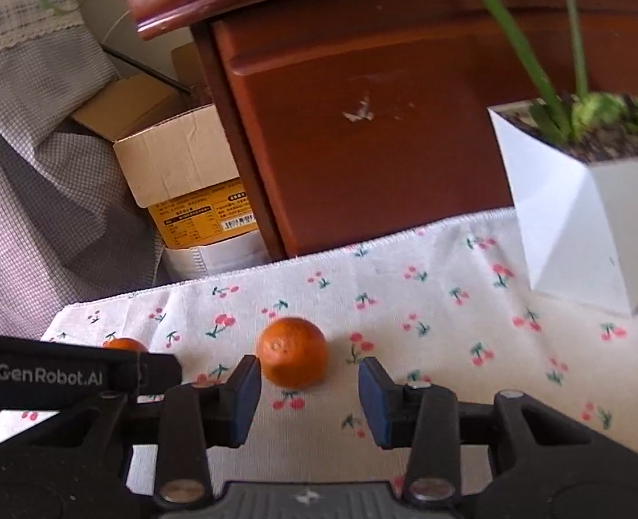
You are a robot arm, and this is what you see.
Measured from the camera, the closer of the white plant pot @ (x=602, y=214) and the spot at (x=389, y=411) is the spot at (x=389, y=411).
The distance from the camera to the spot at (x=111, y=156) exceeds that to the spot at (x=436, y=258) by 13.6 cm.
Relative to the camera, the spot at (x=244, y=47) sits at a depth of 19.2 cm.
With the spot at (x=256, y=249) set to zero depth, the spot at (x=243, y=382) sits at -32.4 cm.
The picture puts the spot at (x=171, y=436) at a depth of 7.0 cm.
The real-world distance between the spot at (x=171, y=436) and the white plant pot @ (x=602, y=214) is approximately 15.6 cm.
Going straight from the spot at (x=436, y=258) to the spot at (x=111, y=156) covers 31.7 cm.
